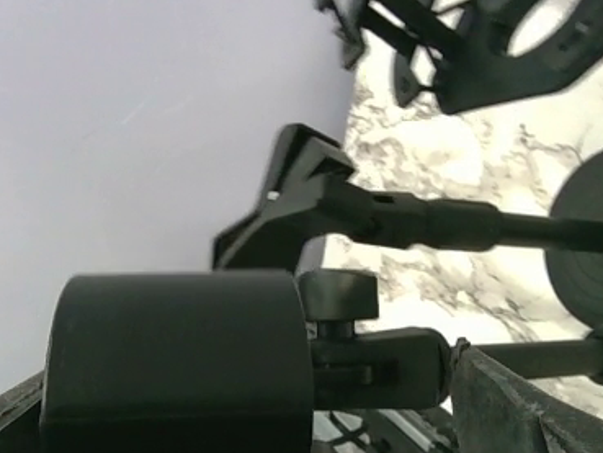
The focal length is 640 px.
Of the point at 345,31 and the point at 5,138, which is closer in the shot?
the point at 345,31

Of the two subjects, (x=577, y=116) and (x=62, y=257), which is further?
(x=62, y=257)

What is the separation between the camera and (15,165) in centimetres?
59.5

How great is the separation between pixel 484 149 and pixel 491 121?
0.067ft

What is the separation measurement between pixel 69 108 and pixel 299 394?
0.56m

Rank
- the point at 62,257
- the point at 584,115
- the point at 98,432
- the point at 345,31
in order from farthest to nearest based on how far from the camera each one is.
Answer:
the point at 62,257 → the point at 584,115 → the point at 345,31 → the point at 98,432

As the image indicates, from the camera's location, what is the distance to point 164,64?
2.058 ft

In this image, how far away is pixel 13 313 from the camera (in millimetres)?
621

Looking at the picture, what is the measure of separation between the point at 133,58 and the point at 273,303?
0.56 metres

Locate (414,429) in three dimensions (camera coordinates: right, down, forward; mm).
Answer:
(95, 170, 527)

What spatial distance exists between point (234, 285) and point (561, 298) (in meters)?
0.33

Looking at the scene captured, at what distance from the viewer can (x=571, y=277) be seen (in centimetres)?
38.1

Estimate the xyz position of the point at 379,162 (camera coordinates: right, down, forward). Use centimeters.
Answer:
(7.3, -5.9, 60.7)

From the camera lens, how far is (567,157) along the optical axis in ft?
1.34

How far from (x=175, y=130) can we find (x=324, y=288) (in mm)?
511

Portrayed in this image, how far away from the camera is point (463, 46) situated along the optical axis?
0.21 m

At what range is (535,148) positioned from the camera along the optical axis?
1.424 ft

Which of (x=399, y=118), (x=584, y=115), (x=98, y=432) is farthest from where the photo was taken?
(x=399, y=118)

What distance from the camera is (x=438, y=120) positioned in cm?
53.2

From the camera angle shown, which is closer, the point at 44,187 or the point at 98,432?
the point at 98,432

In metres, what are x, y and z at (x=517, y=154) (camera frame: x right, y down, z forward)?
(0.150, -0.049, 0.449)

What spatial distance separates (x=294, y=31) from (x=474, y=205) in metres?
0.42

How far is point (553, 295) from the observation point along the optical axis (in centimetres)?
40.8
